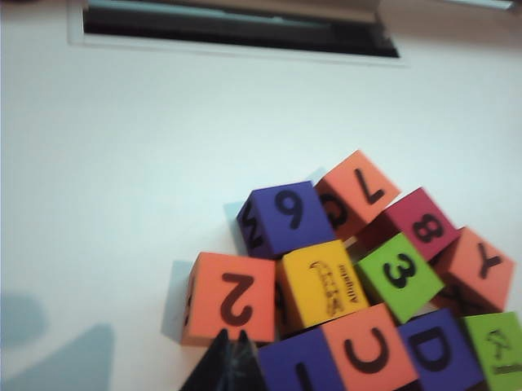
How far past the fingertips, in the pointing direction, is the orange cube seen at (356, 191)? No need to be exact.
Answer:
20 centimeters.
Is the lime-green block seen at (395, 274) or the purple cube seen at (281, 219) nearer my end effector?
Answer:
The purple cube.
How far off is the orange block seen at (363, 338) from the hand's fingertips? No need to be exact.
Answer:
17 centimeters.
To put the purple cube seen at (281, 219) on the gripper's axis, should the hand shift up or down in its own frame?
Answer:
Down.
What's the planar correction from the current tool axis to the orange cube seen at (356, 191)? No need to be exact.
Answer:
8 centimeters to the right, then 6 centimeters down.
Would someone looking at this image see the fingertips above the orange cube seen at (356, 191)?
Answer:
No.
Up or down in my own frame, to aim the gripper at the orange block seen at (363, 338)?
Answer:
Down.
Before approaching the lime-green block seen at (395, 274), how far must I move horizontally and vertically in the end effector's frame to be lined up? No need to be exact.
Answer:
10 centimeters to the right, then 10 centimeters down.
